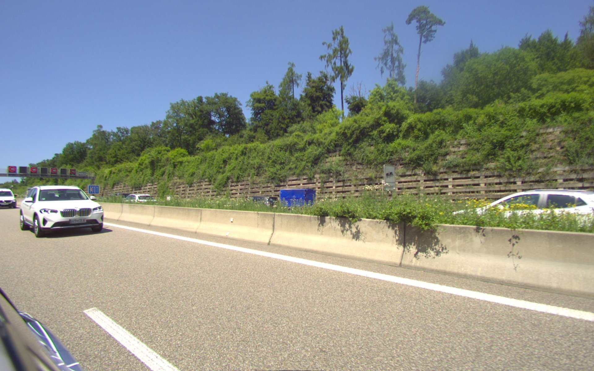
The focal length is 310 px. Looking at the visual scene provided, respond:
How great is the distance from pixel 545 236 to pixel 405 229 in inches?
80.5

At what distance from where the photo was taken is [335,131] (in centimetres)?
3633

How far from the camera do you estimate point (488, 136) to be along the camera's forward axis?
2540 centimetres

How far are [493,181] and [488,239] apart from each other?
23.4m

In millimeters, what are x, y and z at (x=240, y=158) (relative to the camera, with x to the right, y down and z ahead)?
(-7886, -3822, 46603)

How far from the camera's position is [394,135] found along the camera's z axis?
31.4 metres

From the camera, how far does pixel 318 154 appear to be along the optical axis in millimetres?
36446

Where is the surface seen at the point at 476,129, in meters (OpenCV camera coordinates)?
(15.80, -4.58, 26.54)

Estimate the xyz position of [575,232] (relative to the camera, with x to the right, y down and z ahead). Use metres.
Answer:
(3.89, 0.64, 4.24)

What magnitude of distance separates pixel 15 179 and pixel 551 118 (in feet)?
311

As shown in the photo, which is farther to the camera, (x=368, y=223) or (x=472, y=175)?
(x=472, y=175)

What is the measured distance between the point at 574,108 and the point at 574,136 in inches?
82.5

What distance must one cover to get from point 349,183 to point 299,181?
7311 mm

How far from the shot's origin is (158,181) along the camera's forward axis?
63.1 m

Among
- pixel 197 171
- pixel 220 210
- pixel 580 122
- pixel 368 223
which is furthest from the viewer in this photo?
pixel 197 171

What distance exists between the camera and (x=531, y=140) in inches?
926

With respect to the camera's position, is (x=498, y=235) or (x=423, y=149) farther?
(x=423, y=149)

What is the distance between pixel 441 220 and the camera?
546 cm

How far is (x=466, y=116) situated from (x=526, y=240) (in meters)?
26.9

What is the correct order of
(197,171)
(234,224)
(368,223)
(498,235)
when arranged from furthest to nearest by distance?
1. (197,171)
2. (234,224)
3. (368,223)
4. (498,235)

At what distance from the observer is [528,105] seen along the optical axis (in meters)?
24.2

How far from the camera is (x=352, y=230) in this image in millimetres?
6527

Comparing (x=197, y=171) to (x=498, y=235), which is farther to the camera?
(x=197, y=171)
